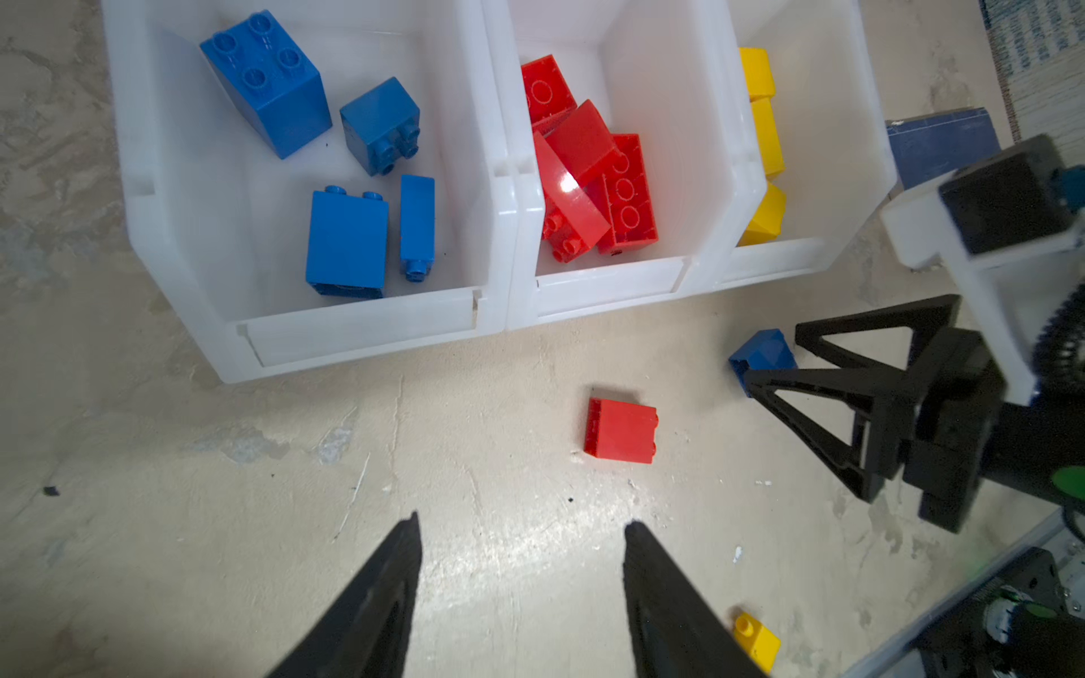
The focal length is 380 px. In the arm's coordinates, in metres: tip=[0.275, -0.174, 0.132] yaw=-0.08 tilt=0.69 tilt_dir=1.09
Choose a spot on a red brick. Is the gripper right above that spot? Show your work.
Red brick: at (621, 430)
Spot straight below the gripper: (452, 464)
Offset right in the picture ≈ 0.096 m
Offset up in the picture ≈ 0.015 m
Picture right, in the arm's axes = (cos(yaw), sin(yaw)) = (cos(-0.08), sin(-0.08)) = (0.997, -0.080)
Picture up, in the arm's axes = (-sin(yaw), cos(yaw)) = (0.080, 0.997)
Move = offset right × picture right + offset up × picture up = 0.096 × (0.997, -0.080) + 0.015 × (0.080, 0.997) = (0.097, 0.007) m
New position = tip + move = (0.275, -0.174) + (0.097, 0.007) = (0.372, -0.167) m
Distance to move = √(0.097² + 0.007²) = 0.097 m
Lined up (within 0.02 m)? 0.097 ≥ 0.02, so no
